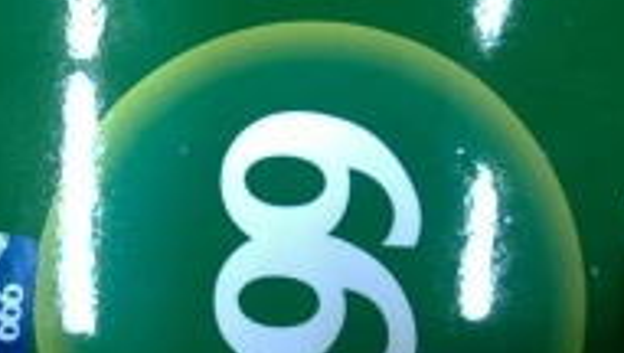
the depth at the green carton at column 315, row 207 (inches)? Just the number. 2.9
Next, the distance between the green carton at column 315, row 207 and the surface at column 60, row 70. Report lengths in inches. Just the number. 1.2
In this picture, how far from the camera is the surface at column 426, row 102 (inches)? Just the number. 3.0
Estimate depth: the surface at column 400, row 289. Report lengths in inches. Just the number. 3.0
Depth reading at the surface at column 60, row 70 (inches)? Just the number. 2.8
What's the spatial distance between the surface at column 426, row 102 and the surface at column 400, row 289 (inches)? Just the number. 0.8
